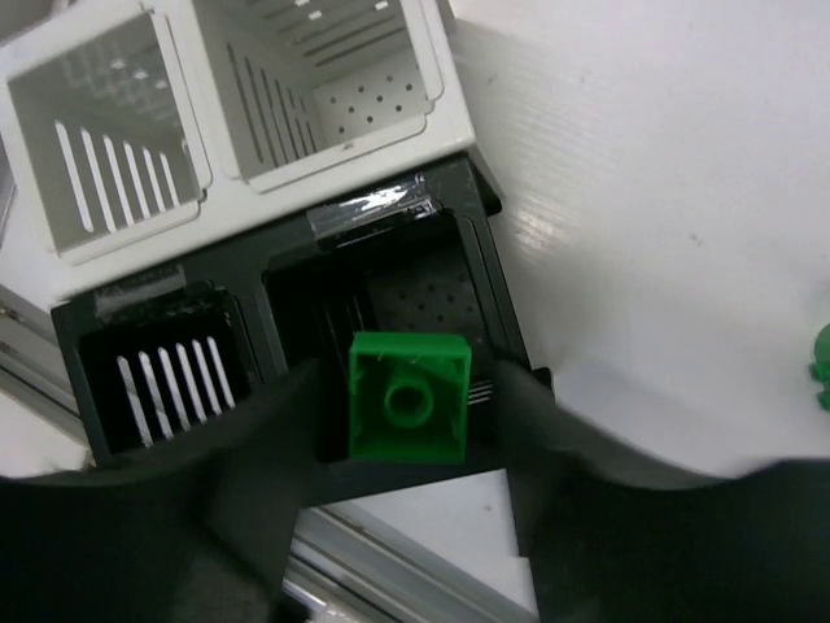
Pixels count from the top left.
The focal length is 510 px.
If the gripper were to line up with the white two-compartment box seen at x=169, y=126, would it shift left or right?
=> Left
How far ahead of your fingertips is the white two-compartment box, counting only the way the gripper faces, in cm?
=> Approx. 17.9 cm
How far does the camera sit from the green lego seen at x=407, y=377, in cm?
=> Approx. 13.7 cm
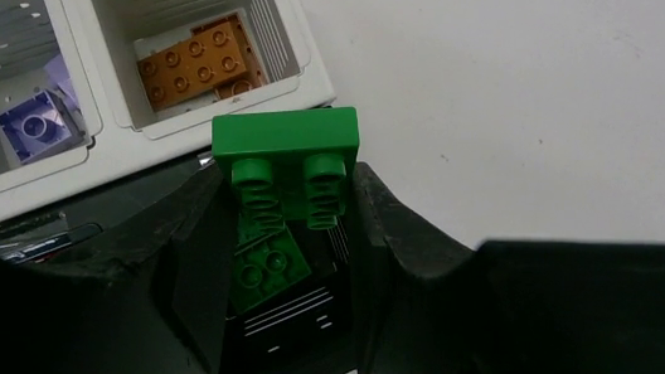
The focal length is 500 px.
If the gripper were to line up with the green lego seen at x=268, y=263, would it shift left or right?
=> Left
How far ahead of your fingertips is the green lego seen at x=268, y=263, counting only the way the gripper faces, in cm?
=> Approx. 3.5 cm
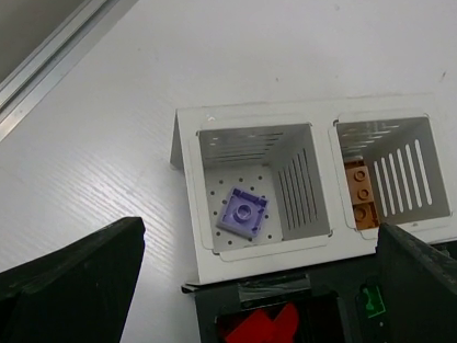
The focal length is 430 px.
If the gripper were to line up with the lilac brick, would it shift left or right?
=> Left
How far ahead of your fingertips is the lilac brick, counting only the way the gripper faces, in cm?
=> Approx. 12.3 cm
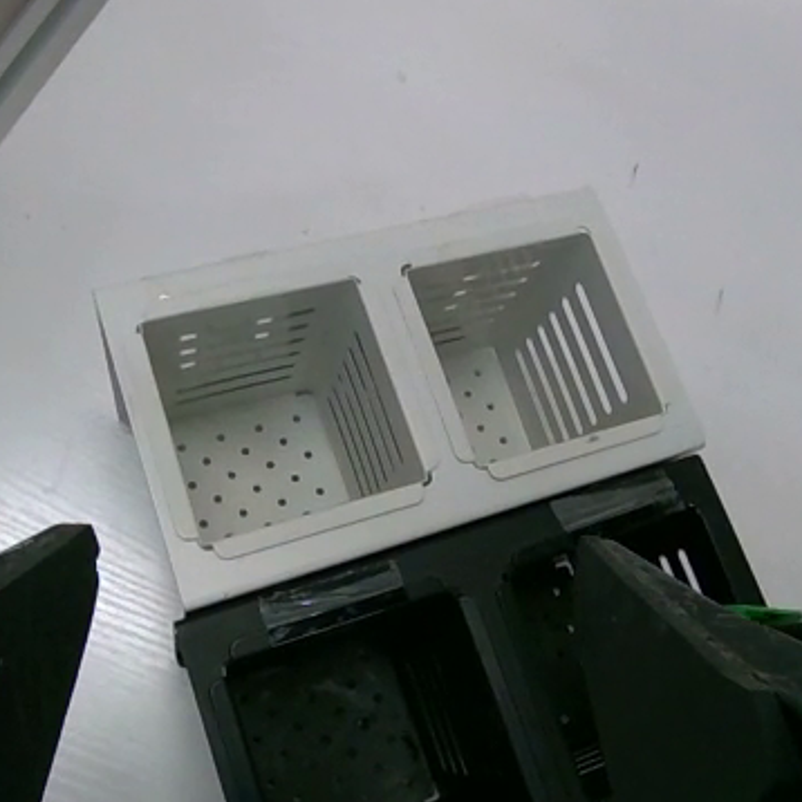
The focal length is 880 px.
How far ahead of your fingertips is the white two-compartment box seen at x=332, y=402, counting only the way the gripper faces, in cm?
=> Approx. 16.9 cm
